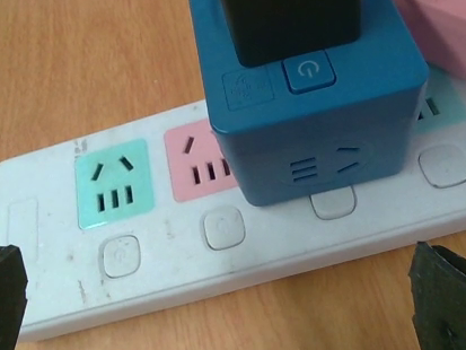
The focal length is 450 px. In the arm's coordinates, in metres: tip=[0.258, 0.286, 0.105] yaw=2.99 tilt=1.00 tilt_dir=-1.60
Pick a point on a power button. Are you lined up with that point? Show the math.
Power button: at (308, 71)
Where the gripper would land if lowered vertically: (264, 319)
Error right in the image ≈ 0.025 m
Error up in the image ≈ 0.051 m
Image right, in the arm's axes = (cos(yaw), sin(yaw)) = (cos(2.99), sin(2.99)) = (-0.989, 0.151)
Image up, in the arm's axes = (-sin(yaw), cos(yaw)) = (-0.151, -0.989)
Move = error right * image right + error up * image up = 0.025 * (-0.989, 0.151) + 0.051 * (-0.151, -0.989) = (-0.032, -0.047) m
Target = tip + move = (0.258, 0.286) + (-0.032, -0.047) = (0.226, 0.239) m
Length of the move = sqrt((-0.032)^2 + (-0.047)^2) = 0.057 m
Lined up (within 0.02 m)? 0.057 >= 0.02, so no
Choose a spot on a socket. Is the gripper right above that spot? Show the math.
Socket: at (115, 190)
Where the gripper would land if lowered vertically: (264, 319)
Error right in the image ≈ -0.057 m
Error up in the image ≈ 0.048 m
Image right, in the arm's axes = (cos(yaw), sin(yaw)) = (cos(2.99), sin(2.99)) = (-0.989, 0.151)
Image up, in the arm's axes = (-sin(yaw), cos(yaw)) = (-0.151, -0.989)
Move = error right * image right + error up * image up = -0.057 * (-0.989, 0.151) + 0.048 * (-0.151, -0.989) = (0.049, -0.056) m
Target = tip + move = (0.258, 0.286) + (0.049, -0.056) = (0.307, 0.230) m
Length of the move = sqrt(0.049^2 + (-0.056)^2) = 0.074 m
Lined up (within 0.02 m)? 0.074 >= 0.02, so no
